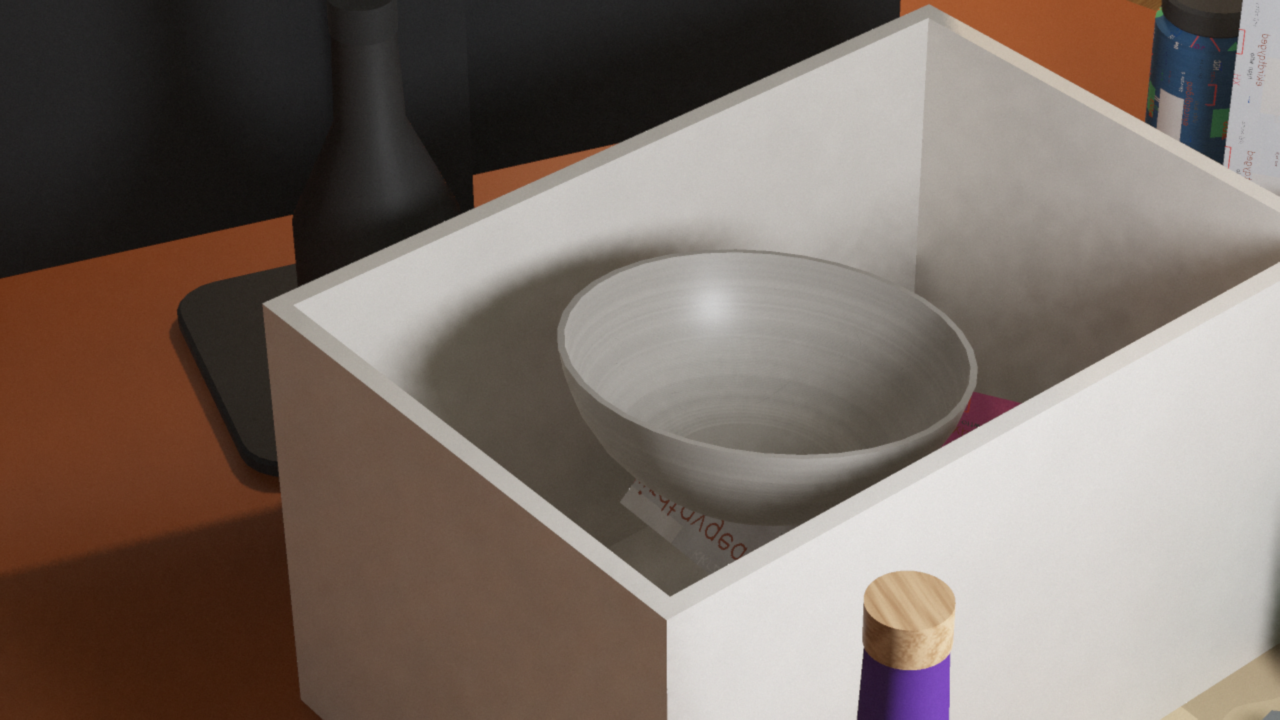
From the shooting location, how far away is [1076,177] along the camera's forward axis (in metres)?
1.453

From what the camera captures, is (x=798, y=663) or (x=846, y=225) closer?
(x=798, y=663)

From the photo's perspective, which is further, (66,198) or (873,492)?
(66,198)

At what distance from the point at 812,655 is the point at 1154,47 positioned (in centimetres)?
56.9

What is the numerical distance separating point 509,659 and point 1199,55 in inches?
23.04

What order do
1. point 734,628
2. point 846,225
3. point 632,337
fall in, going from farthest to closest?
point 846,225 > point 632,337 > point 734,628

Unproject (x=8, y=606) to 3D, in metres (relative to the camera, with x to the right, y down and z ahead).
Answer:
(-0.298, 0.116, 1.495)

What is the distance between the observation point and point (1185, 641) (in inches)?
55.32

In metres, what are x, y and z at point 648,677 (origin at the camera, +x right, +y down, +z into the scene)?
(0.003, 0.118, 1.174)

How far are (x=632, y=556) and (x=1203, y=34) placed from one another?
414mm

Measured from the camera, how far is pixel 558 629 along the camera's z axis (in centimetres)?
121.5

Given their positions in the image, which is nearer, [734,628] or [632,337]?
[734,628]

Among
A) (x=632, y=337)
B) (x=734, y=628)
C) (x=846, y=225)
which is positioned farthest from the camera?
(x=846, y=225)

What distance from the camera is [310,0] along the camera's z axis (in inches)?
59.69

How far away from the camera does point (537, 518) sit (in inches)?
47.01

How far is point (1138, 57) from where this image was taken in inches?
74.42

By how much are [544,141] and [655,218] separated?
19.7cm

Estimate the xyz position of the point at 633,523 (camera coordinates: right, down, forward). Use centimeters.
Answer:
(-0.3, 7.9, 152.3)

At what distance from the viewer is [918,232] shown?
156.3 centimetres

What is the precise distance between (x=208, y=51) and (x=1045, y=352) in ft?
1.395

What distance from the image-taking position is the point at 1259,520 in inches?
55.05

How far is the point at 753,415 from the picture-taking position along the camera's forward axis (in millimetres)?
1370

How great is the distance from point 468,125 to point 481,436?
20.2cm
